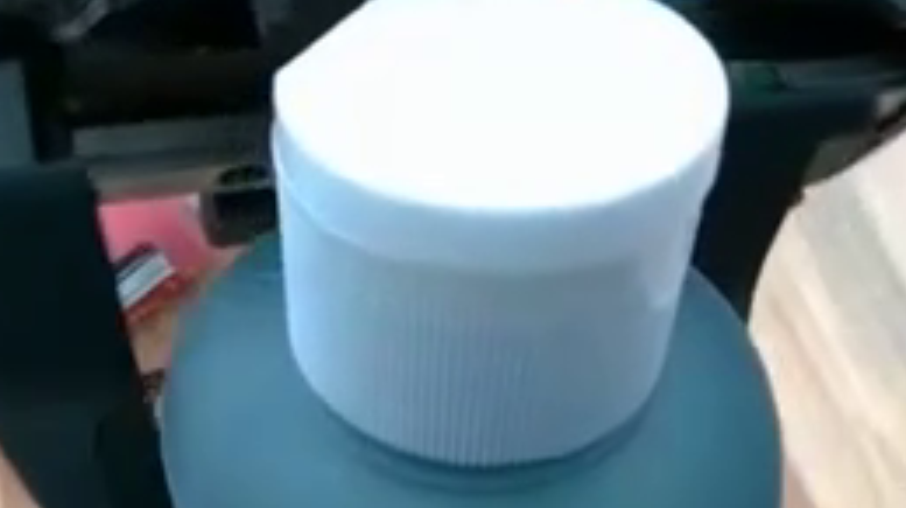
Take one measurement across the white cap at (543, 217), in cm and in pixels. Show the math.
Physical size ≈ 2.5 cm
Opposite edges: (281, 217), (697, 217)
Size in pixels = 697 - 281 = 416 px
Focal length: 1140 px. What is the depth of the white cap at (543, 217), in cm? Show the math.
Distance = focal length · physical size / size in pixels = 1140 · 2.5 / 416 = 6.9 cm
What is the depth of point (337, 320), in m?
0.071
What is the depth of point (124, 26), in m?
0.123
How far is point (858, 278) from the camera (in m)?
0.346
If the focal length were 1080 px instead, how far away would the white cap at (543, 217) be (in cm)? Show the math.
Distance = focal length · physical size / size in pixels = 1080 · 2.5 / 416 = 6.5 cm
